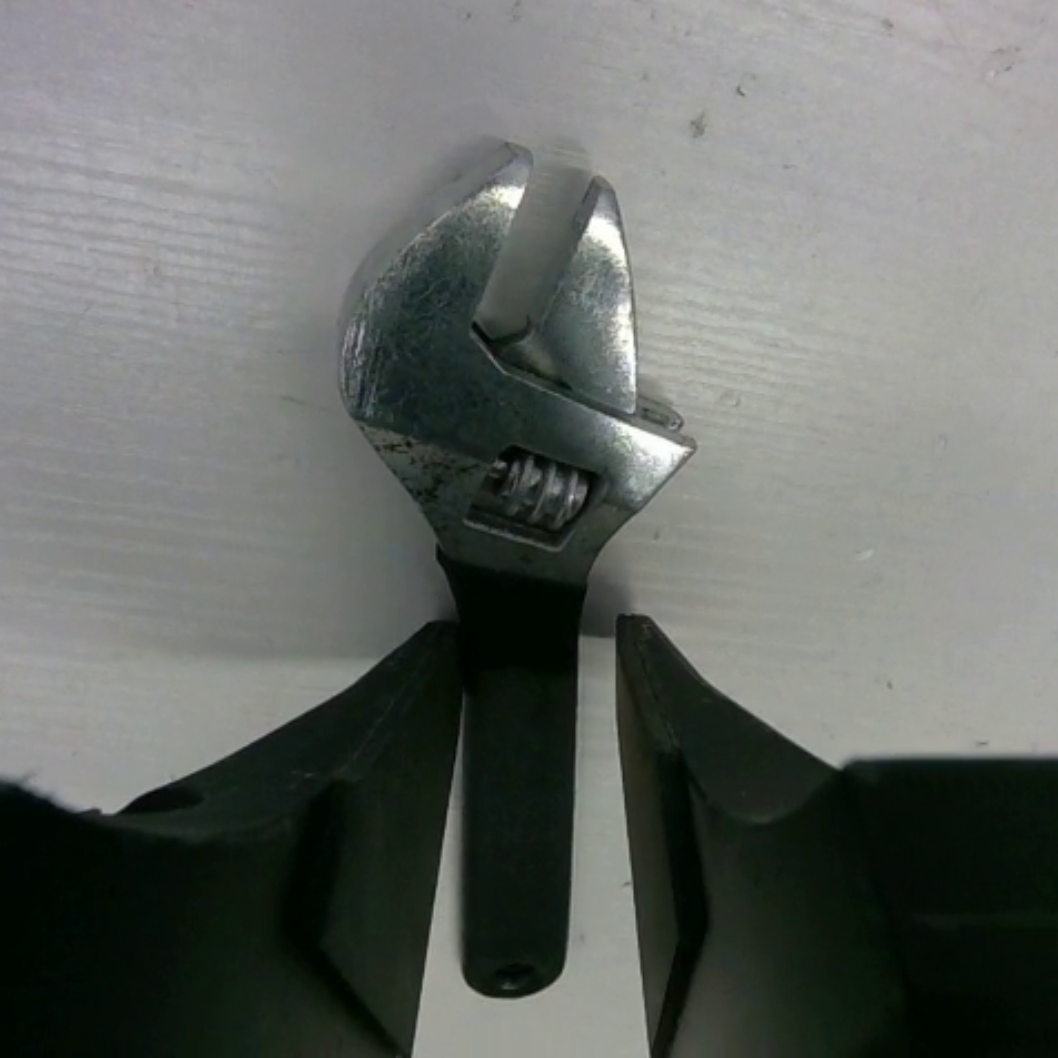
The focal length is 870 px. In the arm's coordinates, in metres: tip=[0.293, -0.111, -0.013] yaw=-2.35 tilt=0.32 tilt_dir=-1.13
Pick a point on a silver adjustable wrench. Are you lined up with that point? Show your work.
Silver adjustable wrench: pixel (525, 445)
Spot straight below the gripper: (534, 631)
Gap right in the picture ≈ -0.001 m
Gap up in the picture ≈ 0.044 m
Picture right, in the arm's axes = (cos(yaw), sin(yaw)) = (cos(-2.35), sin(-2.35)) = (-0.703, -0.711)
Picture up, in the arm's axes = (-sin(yaw), cos(yaw)) = (0.711, -0.703)
Move = gap right × picture right + gap up × picture up = -0.001 × (-0.703, -0.711) + 0.044 × (0.711, -0.703) = (0.032, -0.030) m
New position = tip + move = (0.293, -0.111) + (0.032, -0.030) = (0.325, -0.141) m
Length of the move = √(0.032² + (-0.030)²) = 0.044 m
Lined up (within 0.02 m)? 0.044 ≥ 0.02, so no
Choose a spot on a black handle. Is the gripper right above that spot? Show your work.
Black handle: pixel (521, 623)
Spot straight below the gripper: (534, 631)
Gap right in the picture ≈ -0.003 m
Gap up in the picture ≈ 0.014 m
Picture right, in the arm's axes = (cos(yaw), sin(yaw)) = (cos(-2.35), sin(-2.35)) = (-0.703, -0.711)
Picture up, in the arm's axes = (-sin(yaw), cos(yaw)) = (0.711, -0.703)
Move = gap right × picture right + gap up × picture up = -0.003 × (-0.703, -0.711) + 0.014 × (0.711, -0.703) = (0.012, -0.008) m
New position = tip + move = (0.293, -0.111) + (0.012, -0.008) = (0.305, -0.119) m
Length of the move = √(0.012² + (-0.008)²) = 0.014 m
Lined up (within 0.02 m)? 0.014 < 0.02, so yes
